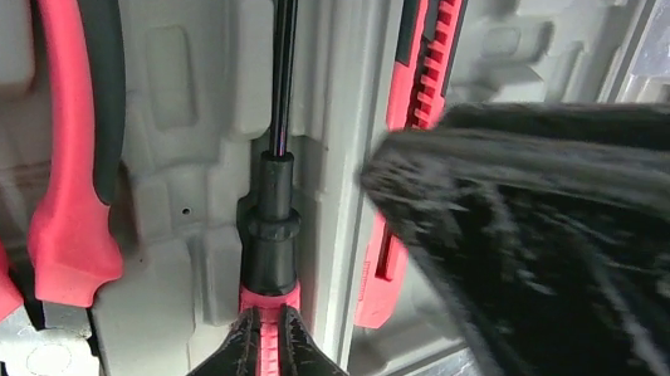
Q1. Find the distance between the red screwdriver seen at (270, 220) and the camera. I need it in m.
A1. 0.137

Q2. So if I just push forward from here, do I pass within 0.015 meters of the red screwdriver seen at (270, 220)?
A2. no

